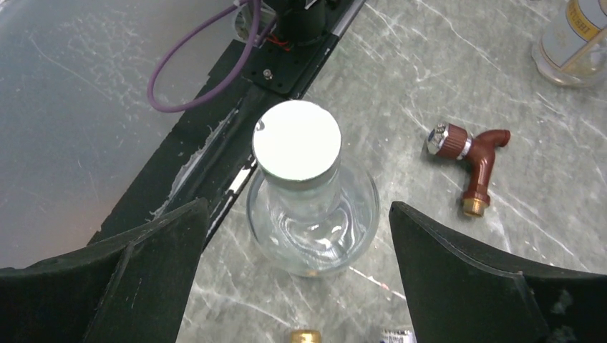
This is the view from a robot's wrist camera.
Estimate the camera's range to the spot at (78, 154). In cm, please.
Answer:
Around 38.6 cm
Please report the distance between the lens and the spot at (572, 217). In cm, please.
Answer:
Around 32.3 cm
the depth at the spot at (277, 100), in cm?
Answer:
Around 39.5 cm
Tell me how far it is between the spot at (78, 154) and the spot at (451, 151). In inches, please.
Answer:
Around 17.5 in
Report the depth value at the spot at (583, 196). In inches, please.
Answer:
Around 13.0 in
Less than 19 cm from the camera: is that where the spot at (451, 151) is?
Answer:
No
